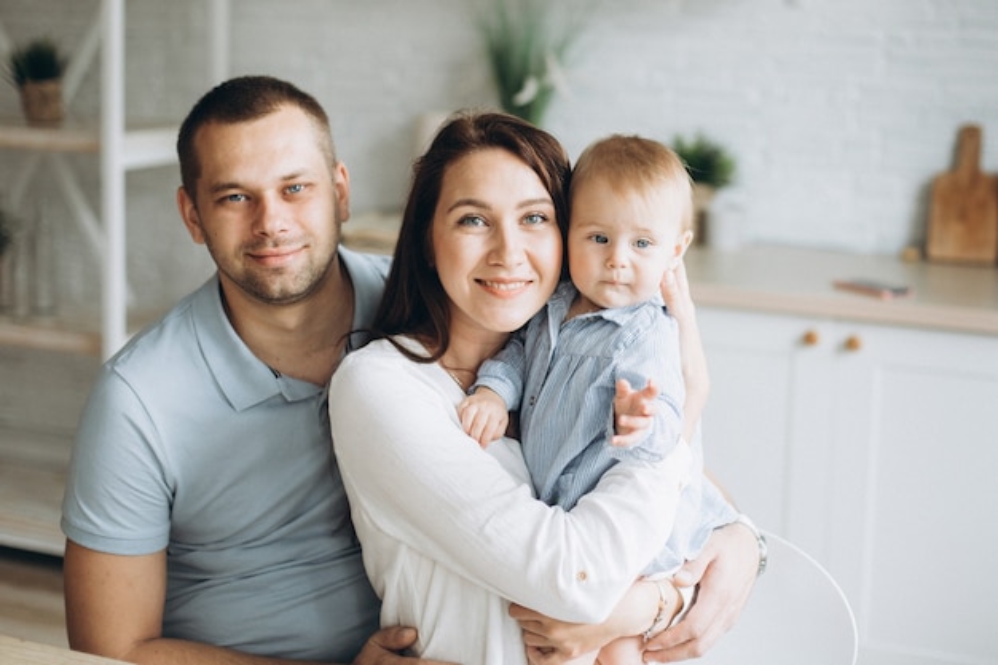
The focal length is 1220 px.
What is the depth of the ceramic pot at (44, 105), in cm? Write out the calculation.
Edges: (42, 80), (42, 126)
Physical size ≈ 13.8 cm
Size in the image = 126 - 80 = 46 px
Distance = focal length · physical size / size in the image = 1220 · 13.8 / 46 = 366.0 cm
